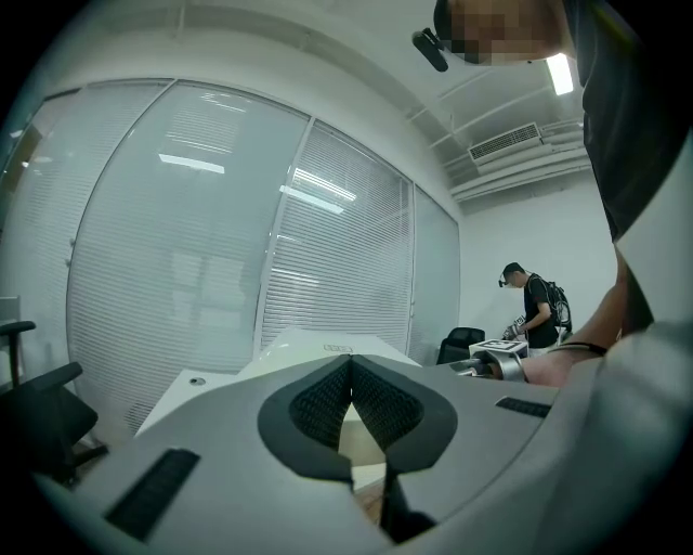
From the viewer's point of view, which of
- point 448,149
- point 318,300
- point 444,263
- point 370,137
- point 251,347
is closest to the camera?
point 251,347

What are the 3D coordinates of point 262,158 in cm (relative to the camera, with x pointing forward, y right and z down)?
(69.4, -44.9, -62.7)

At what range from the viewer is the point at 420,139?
1616 mm

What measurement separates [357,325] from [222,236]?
33.02 inches

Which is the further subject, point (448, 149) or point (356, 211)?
point (448, 149)

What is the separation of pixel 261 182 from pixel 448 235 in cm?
188.6

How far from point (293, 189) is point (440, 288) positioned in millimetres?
1502

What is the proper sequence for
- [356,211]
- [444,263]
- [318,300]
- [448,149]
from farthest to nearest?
[448,149] → [444,263] → [356,211] → [318,300]

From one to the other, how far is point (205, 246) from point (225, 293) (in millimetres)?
219

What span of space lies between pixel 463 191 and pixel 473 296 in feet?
4.525

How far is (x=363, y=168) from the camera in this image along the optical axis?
1.068m

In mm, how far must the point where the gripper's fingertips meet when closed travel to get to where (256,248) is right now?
735

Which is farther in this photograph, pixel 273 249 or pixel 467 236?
pixel 467 236

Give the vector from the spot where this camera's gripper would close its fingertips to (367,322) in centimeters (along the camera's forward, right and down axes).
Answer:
(87.8, 11.6, 22.6)

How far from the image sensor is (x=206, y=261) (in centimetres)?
55.7

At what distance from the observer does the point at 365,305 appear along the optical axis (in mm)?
986

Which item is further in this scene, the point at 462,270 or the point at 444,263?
the point at 462,270

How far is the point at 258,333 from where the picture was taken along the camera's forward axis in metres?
0.650

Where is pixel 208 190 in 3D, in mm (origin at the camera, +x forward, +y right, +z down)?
(555, -631, -396)

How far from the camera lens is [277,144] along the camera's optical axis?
2.419ft

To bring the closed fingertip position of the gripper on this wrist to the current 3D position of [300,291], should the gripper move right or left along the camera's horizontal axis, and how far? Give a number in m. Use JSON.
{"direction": "left", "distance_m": 0.240}

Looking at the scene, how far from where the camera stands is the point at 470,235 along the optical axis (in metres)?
1.844

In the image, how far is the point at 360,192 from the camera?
3.385ft

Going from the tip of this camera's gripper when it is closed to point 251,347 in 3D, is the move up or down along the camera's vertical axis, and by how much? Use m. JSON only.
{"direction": "down", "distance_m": 0.260}

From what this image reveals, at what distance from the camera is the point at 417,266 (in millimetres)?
1292

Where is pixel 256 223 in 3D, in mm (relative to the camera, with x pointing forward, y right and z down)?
(683, -426, -250)

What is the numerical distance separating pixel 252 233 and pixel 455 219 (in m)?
2.228
